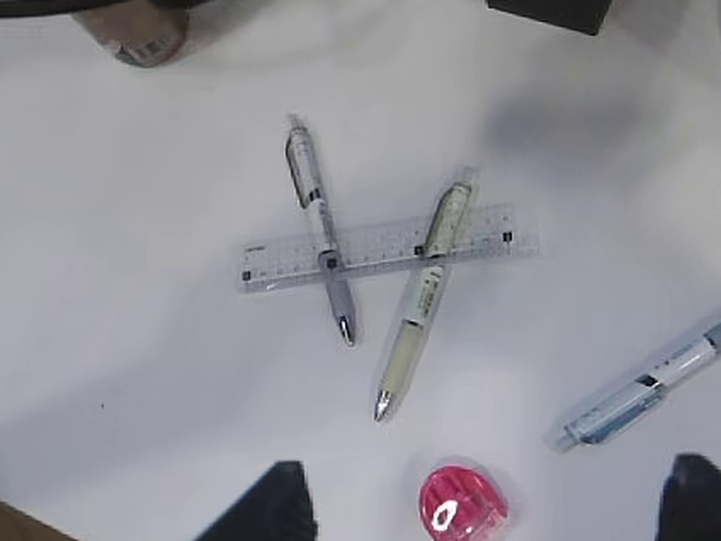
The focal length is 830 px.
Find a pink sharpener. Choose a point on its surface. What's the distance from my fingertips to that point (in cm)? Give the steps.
Where the fingertips would meet: pixel (479, 480), depth ≈ 12.1 cm
Pink sharpener: pixel (459, 514), depth ≈ 40.4 cm
Forward = object depth - fingertip depth = 40.4 - 12.1 = 28.3 cm
Right of the fingertips ≈ -1.2 cm
Down from the fingertips ≈ 7.6 cm
Distance = sqrt(forward^2 + right^2 + down^2) = sqrt(28.3^2 + (-1.2)^2 + 7.6^2) = 29.3 cm
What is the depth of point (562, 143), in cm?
46.9
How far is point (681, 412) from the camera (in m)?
0.415
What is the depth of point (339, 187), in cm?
48.9
